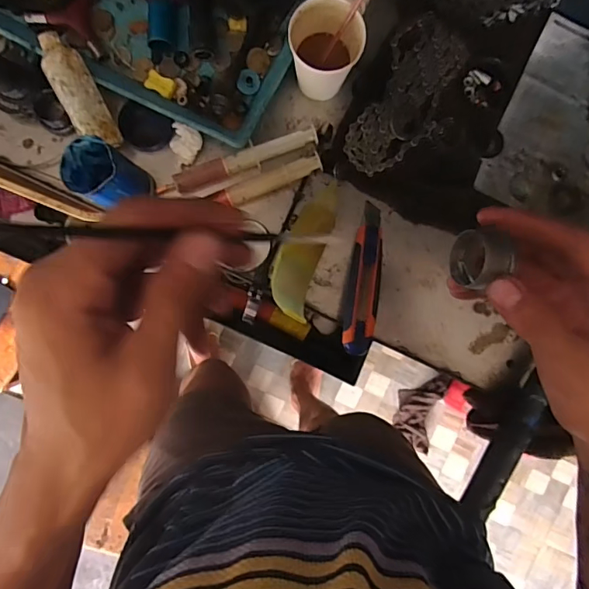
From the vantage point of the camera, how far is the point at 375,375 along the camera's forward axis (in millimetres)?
1417

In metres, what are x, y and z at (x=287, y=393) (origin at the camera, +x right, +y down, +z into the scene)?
(-0.021, 0.302, 1.384)

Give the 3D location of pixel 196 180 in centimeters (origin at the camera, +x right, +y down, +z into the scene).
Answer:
(-10.5, -12.2, 48.7)

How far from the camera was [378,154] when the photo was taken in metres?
0.501

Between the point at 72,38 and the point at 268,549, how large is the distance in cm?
53.0

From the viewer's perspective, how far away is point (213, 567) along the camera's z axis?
0.309 m

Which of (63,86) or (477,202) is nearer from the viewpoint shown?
(63,86)

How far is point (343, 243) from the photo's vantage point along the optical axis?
1.683ft

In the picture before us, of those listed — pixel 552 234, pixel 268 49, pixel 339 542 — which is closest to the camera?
pixel 552 234

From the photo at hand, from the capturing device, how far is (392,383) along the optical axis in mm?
1420

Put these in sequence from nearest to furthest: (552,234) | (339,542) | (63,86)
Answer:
(552,234), (339,542), (63,86)

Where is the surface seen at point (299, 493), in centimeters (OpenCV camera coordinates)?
(0.4, 17.4, 39.4)

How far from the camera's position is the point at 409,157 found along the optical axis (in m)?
0.502

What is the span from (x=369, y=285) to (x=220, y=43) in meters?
0.309

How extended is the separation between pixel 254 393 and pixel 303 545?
1.111 m

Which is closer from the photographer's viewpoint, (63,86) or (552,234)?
(552,234)

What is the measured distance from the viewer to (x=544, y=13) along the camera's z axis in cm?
48.7

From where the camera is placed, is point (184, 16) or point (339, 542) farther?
point (184, 16)

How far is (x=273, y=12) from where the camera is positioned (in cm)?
48.5

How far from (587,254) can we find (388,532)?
0.243 meters

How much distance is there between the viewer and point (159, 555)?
0.411 meters

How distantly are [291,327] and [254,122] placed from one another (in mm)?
363

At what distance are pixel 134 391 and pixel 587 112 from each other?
1.851ft
